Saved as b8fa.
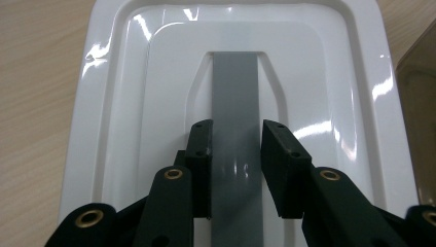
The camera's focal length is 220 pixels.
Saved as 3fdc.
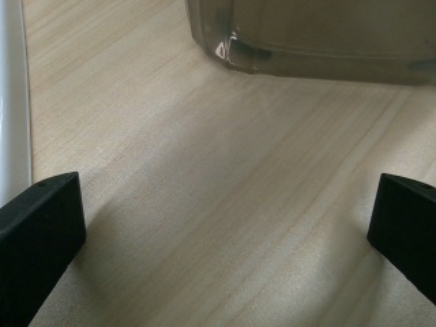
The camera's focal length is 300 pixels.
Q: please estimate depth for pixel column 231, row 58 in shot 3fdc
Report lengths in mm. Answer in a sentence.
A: The z-distance from the camera to pixel column 231, row 58 in shot 3fdc is 128 millimetres.
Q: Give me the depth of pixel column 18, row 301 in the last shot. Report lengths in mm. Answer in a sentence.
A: Measured from the camera, pixel column 18, row 301 in the last shot is 58 millimetres away.
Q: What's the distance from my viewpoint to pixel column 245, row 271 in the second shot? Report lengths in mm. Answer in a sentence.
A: Pixel column 245, row 271 in the second shot has a depth from the camera of 94 millimetres.
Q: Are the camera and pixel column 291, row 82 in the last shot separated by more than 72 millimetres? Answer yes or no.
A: yes
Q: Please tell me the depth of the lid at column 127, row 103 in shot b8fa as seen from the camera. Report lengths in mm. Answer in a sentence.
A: From where the picture was taken, the lid at column 127, row 103 in shot b8fa is about 130 millimetres away.
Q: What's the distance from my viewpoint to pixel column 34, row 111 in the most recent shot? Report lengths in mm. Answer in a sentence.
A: Seen from the camera, pixel column 34, row 111 in the most recent shot lies at a depth of 112 millimetres.
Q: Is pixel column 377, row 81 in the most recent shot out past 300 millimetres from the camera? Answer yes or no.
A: no
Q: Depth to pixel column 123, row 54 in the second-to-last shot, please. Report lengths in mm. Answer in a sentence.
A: The depth of pixel column 123, row 54 in the second-to-last shot is 149 millimetres.
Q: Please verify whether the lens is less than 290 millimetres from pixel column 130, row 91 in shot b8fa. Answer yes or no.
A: yes
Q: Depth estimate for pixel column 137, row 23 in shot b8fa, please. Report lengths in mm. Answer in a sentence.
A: Pixel column 137, row 23 in shot b8fa sits 161 millimetres from the camera.
